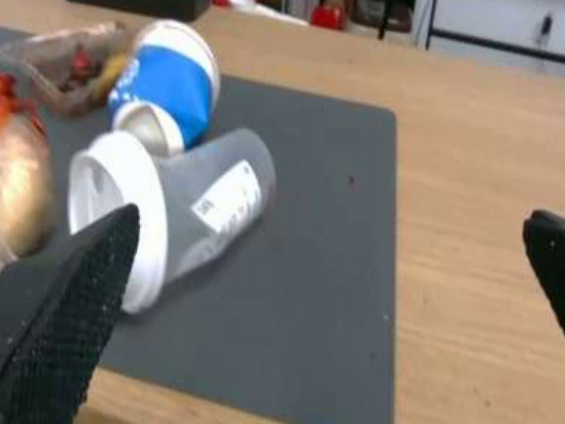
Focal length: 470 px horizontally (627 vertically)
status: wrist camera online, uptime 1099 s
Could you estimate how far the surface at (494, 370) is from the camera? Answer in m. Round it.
0.30
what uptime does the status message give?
the wrist camera's uptime is 1099 s.
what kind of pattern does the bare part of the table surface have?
light wood grain
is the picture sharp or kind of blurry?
it's a bit blurry and low-res overall.
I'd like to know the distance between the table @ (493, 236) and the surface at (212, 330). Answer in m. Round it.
0.25
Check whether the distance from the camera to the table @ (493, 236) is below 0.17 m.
No
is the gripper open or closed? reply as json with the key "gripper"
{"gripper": "open"}
